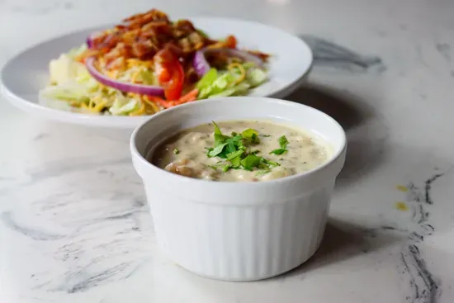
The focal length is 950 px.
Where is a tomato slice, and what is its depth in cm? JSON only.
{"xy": [169, 73], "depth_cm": 62.6}
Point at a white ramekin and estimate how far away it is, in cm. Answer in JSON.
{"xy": [238, 208], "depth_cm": 46.3}
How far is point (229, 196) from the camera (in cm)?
45.9
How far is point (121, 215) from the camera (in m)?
0.543
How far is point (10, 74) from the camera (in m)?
0.654
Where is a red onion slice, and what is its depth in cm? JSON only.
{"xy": [122, 84], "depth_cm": 62.6}
